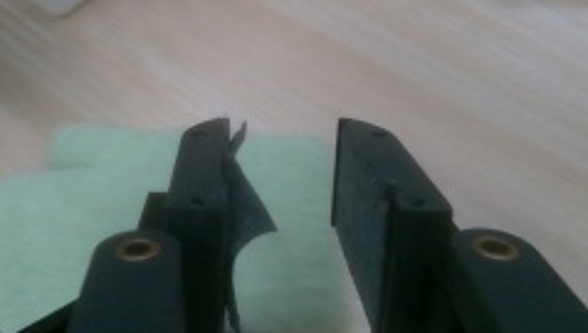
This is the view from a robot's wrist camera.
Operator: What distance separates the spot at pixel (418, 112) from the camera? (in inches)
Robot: Looks like 7.1 inches.
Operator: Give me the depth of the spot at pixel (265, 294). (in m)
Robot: I'd say 0.145 meters.
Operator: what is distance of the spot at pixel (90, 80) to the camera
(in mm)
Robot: That's 196 millimeters.
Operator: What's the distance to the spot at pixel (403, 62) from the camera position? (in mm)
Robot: The spot at pixel (403, 62) sits about 189 millimeters away.
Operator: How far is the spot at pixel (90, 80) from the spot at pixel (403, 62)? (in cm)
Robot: About 11.6 centimeters.
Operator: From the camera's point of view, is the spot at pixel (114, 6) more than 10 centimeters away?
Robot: yes
